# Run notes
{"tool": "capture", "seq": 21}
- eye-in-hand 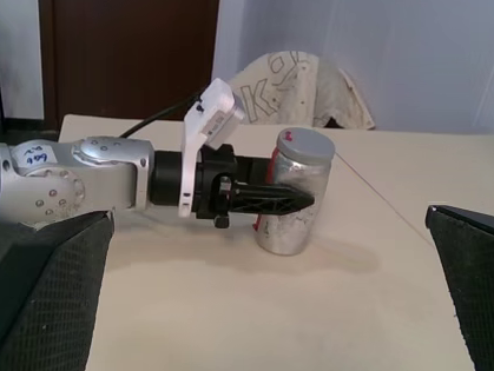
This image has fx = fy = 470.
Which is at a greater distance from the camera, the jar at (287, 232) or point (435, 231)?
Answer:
The jar at (287, 232)
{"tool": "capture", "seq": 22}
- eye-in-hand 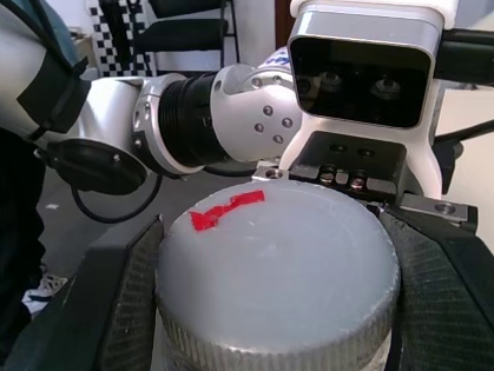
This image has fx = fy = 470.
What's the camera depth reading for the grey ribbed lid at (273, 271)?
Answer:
8.8 centimetres
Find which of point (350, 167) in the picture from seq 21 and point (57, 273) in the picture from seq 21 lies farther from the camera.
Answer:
Point (350, 167) in the picture from seq 21
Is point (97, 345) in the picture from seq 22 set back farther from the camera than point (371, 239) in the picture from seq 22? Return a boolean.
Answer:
False
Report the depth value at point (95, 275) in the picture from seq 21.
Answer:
9.0 centimetres
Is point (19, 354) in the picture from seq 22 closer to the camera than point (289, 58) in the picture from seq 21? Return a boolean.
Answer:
True
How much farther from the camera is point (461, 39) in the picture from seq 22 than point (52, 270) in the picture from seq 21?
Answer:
7.5 centimetres
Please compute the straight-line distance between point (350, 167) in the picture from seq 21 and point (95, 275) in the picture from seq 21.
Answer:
59.5 centimetres
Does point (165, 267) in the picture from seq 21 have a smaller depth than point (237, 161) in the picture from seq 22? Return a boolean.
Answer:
False
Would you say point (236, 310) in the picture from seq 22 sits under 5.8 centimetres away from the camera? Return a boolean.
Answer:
False
